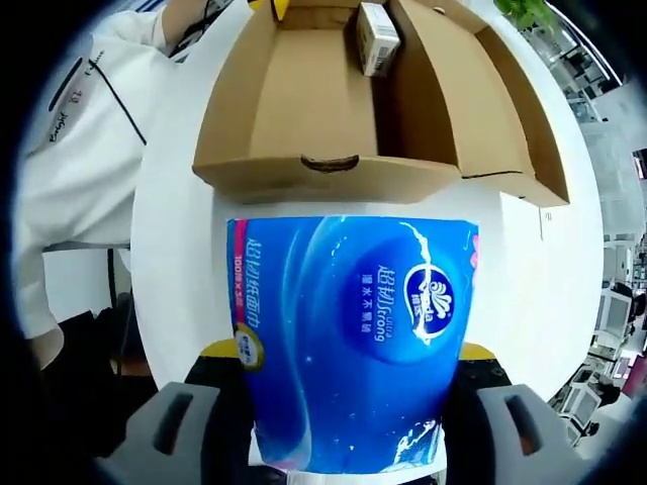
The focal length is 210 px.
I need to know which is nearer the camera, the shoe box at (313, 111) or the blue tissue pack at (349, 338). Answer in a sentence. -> That would be the blue tissue pack.
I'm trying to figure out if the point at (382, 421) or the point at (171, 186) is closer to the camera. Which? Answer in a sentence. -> The point at (382, 421) is the nearer one.
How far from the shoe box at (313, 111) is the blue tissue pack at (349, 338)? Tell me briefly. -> 8.2 in
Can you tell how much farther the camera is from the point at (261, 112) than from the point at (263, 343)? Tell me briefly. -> About 4.6 in further away.
